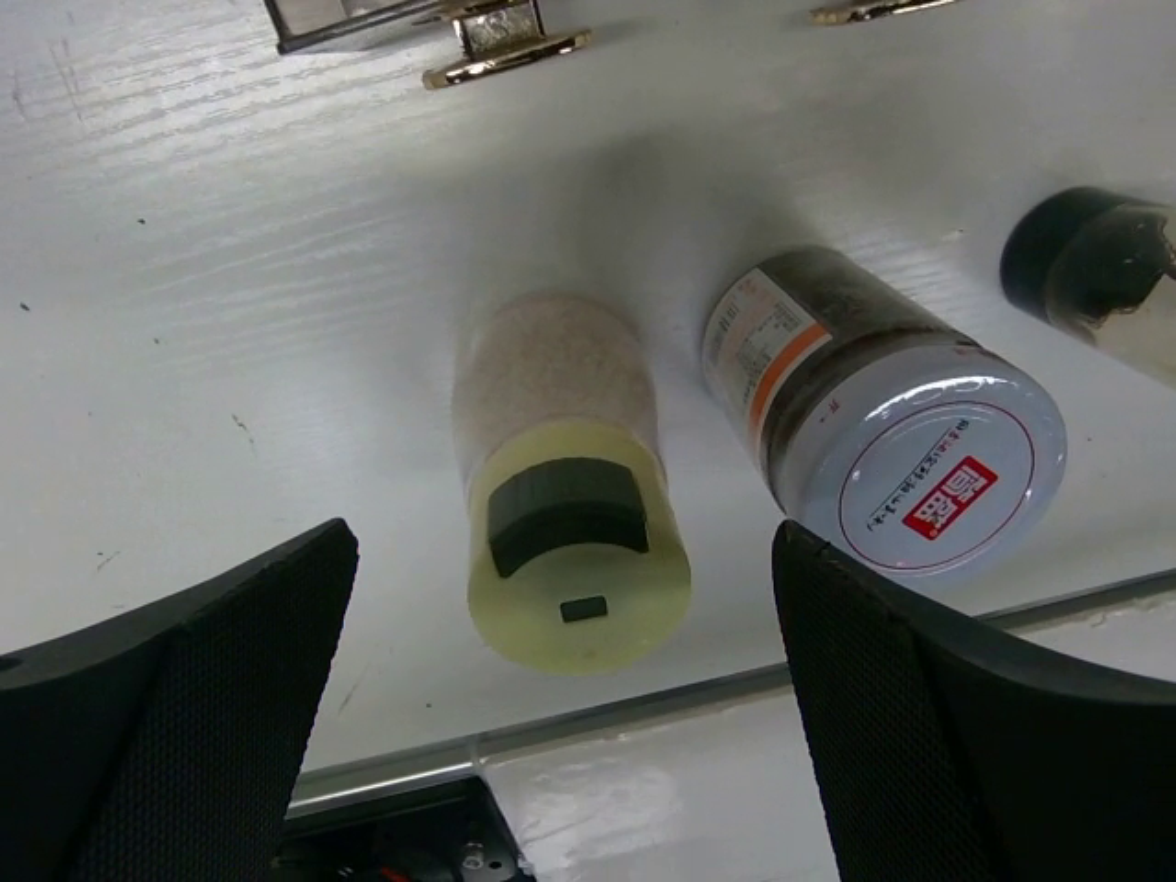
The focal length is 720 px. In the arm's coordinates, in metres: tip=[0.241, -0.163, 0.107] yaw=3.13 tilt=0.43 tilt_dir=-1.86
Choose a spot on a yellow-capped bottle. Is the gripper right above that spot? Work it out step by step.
Yellow-capped bottle: at (570, 533)
Where the gripper would land: (558, 528)
Error right in the picture ≈ 0.002 m
Error up in the picture ≈ 0.004 m
Picture right, in the arm's axes = (cos(yaw), sin(yaw)) = (cos(3.13), sin(3.13)) = (-1.000, 0.012)
Picture up, in the arm's axes = (-sin(yaw), cos(yaw)) = (-0.012, -1.000)
Move = error right × picture right + error up × picture up = 0.002 × (-1.000, 0.012) + 0.004 × (-0.012, -1.000) = (-0.002, -0.004) m
New position = tip + move = (0.241, -0.163) + (-0.002, -0.004) = (0.239, -0.167) m
Distance to move = √((-0.002)² + (-0.004)²) = 0.004 m
Lined up (within 0.02 m)? 0.004 < 0.02, so yes
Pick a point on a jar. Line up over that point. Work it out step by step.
Jar: at (910, 451)
Where the gripper would land: (558, 528)
Error right in the picture ≈ 0.075 m
Error up in the picture ≈ 0.013 m
Picture right, in the arm's axes = (cos(yaw), sin(yaw)) = (cos(3.13), sin(3.13)) = (-1.000, 0.012)
Picture up, in the arm's axes = (-sin(yaw), cos(yaw)) = (-0.012, -1.000)
Move = error right × picture right + error up × picture up = 0.075 × (-1.000, 0.012) + 0.013 × (-0.012, -1.000) = (-0.075, -0.012) m
New position = tip + move = (0.241, -0.163) + (-0.075, -0.012) = (0.166, -0.175) m
Distance to move = √((-0.075)² + (-0.012)²) = 0.076 m
Already lined up (within 0.02 m)? 0.076 ≥ 0.02, so no
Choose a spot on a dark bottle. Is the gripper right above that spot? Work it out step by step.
Dark bottle: at (1094, 256)
Where the gripper would land: (558, 528)
Error right in the picture ≈ 0.160 m
Error up in the picture ≈ 0.039 m
Picture right, in the arm's axes = (cos(yaw), sin(yaw)) = (cos(3.13), sin(3.13)) = (-1.000, 0.012)
Picture up, in the arm's axes = (-sin(yaw), cos(yaw)) = (-0.012, -1.000)
Move = error right × picture right + error up × picture up = 0.160 × (-1.000, 0.012) + 0.039 × (-0.012, -1.000) = (-0.160, -0.037) m
New position = tip + move = (0.241, -0.163) + (-0.160, -0.037) = (0.081, -0.200) m
Distance to move = √((-0.160)² + (-0.037)²) = 0.164 m
Lined up (within 0.02 m)? 0.164 ≥ 0.02, so no
